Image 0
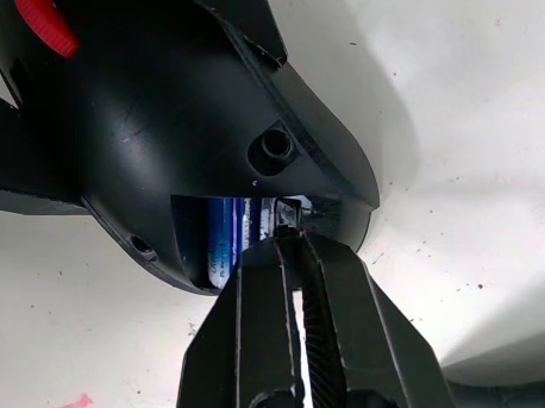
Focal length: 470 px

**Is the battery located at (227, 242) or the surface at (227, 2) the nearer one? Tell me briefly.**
The nearer one is the surface at (227, 2).

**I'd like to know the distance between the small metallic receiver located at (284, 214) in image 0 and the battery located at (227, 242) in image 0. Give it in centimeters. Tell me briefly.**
It comes to 1.6 cm.

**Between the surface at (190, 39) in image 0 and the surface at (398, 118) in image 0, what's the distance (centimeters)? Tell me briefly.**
My estimate is 5.7 cm.

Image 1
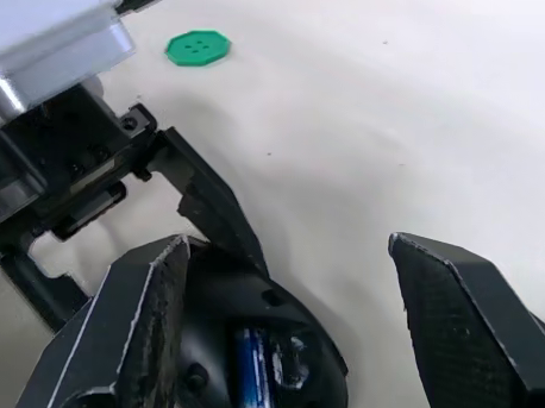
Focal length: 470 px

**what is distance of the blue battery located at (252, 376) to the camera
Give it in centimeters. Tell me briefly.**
Looks like 15.9 cm.

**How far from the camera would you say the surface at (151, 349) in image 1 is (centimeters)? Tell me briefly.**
The depth is 6.8 cm.

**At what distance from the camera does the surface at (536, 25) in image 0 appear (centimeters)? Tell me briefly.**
That's 10.7 cm.

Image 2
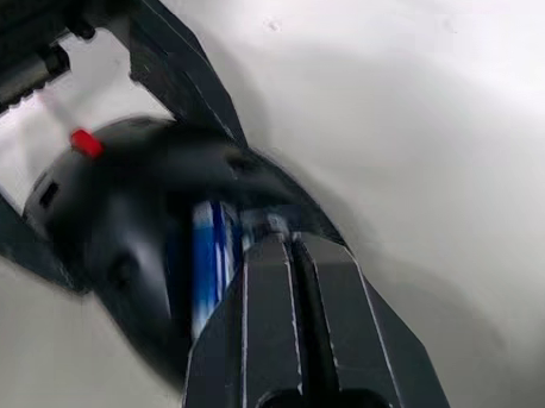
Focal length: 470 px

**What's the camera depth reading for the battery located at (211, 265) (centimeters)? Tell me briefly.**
That's 10.8 cm.

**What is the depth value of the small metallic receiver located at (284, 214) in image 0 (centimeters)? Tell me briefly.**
Maybe 11.0 cm.

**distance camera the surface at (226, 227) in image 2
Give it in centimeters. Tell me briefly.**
About 11.3 cm from the camera.

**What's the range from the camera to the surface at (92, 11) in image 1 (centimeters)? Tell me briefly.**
The surface at (92, 11) in image 1 sits about 11.4 cm away.

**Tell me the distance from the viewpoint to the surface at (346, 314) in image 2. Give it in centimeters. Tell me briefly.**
Approximately 6.8 cm.

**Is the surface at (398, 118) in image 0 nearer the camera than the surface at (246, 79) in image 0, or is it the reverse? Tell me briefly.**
The surface at (246, 79) in image 0 is closest.

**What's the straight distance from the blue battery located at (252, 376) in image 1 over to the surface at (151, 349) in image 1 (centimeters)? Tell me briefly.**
Roughly 10.0 cm.

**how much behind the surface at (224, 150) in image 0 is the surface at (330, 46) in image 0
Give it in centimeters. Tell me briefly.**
2.5 cm farther.

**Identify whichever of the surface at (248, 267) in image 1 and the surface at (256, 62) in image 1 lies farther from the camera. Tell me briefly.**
The surface at (256, 62) in image 1 lies farther out.

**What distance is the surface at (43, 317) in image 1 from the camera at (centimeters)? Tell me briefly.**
Roughly 15.5 cm.

